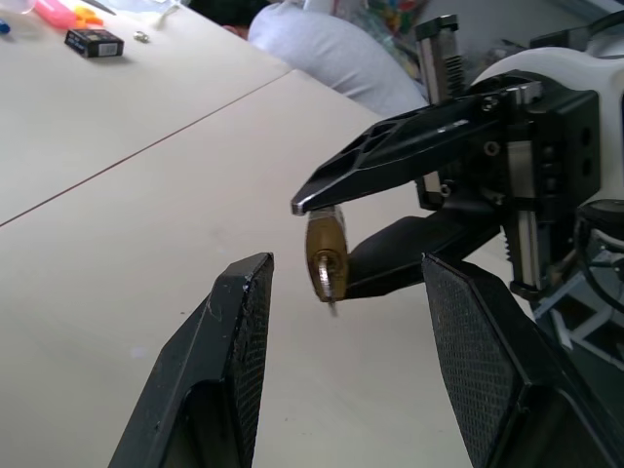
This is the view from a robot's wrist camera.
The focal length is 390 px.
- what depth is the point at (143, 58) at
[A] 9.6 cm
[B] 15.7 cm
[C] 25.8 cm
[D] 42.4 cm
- [D]
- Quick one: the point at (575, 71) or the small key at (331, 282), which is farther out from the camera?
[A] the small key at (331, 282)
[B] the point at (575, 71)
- [B]
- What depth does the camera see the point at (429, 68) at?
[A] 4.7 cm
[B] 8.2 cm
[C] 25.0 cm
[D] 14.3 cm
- [D]
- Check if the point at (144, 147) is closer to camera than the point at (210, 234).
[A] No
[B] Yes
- [A]
